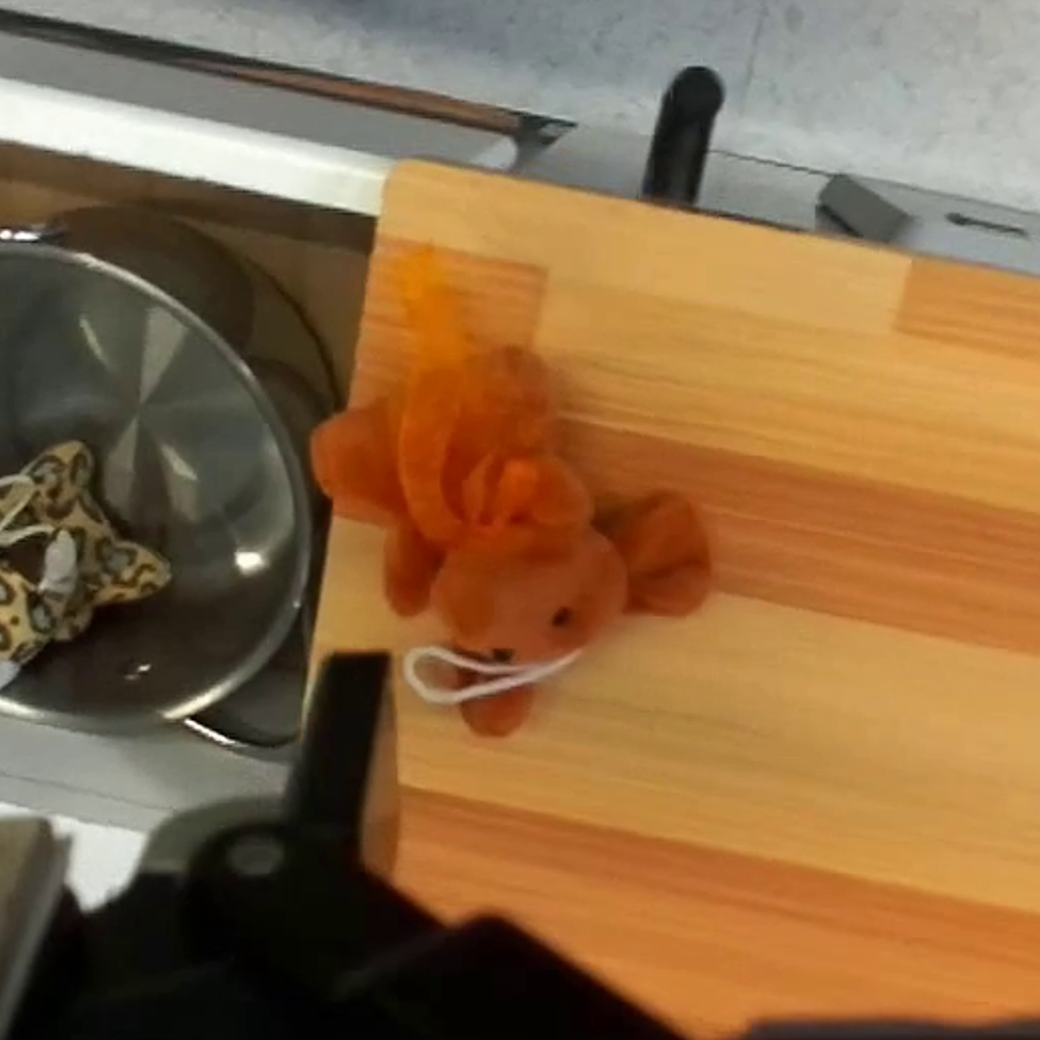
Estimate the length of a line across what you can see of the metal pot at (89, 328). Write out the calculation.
Real span: about 13.1 cm
Opposite edges: (13, 714), (70, 213)
Span in the image = sqrt((70 - 13)^2 + (714 - 213)^2) = 504 px
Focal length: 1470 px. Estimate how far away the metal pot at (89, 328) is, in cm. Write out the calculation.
Depth = focal length * real span / span in the image = 1470 * 13.1 / 504 = 38.2 cm
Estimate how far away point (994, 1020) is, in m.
0.34
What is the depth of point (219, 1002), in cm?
11.2
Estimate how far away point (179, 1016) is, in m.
0.11
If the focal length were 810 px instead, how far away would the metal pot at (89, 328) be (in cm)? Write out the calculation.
Depth = focal length * real span / span in the image = 810 * 13.1 / 504 = 21.1 cm
